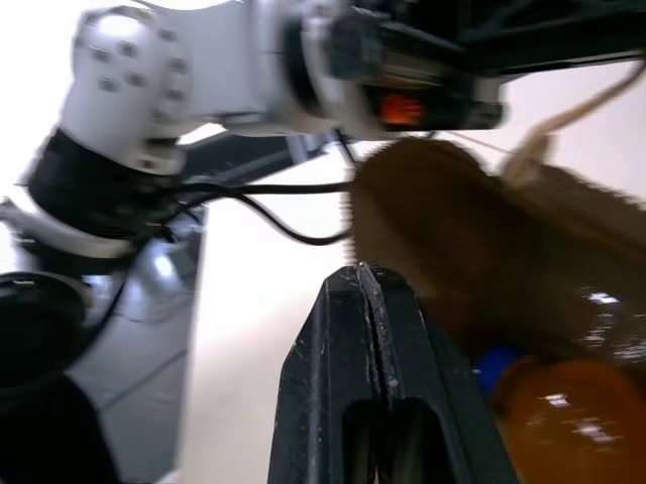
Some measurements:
Quick one: the spot at <421, 356> nearer the lens than the spot at <45, 169>? Yes or no?
=> yes
Depth to the spot at <472, 392>, please. (Unit: millimeters)
=> 60 millimeters
Which is farther out, the spot at <355, 320> or the spot at <321, 121>?
=> the spot at <321, 121>
Say the depth of the spot at <149, 76>. (Unit: millimeters)
=> 161 millimeters
what depth is the spot at <396, 338> at
(Unit: millimeters)
=> 64 millimeters
